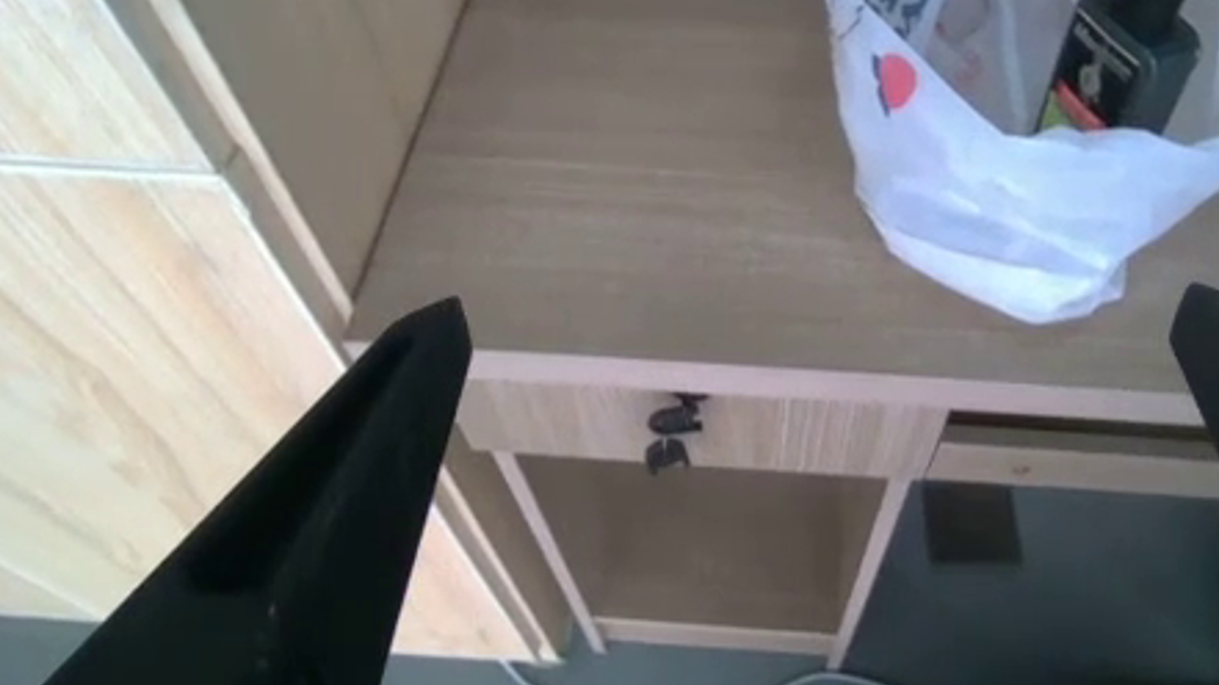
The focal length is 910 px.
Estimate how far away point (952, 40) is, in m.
0.58
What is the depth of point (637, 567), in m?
1.01
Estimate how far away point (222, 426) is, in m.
0.56
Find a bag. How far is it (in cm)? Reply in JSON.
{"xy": [1018, 211], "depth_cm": 42.8}
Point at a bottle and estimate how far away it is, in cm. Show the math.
Pixel: (1129, 56)
Edges: (1074, 22), (1196, 64)
Span in pixels = sqrt((1196 - 1074)**2 + (64 - 22)**2) = 129 px
True span ~ 6.4 cm
Depth = focal length * true span / span in pixels = 910 * 6.4 / 129 = 45.1 cm
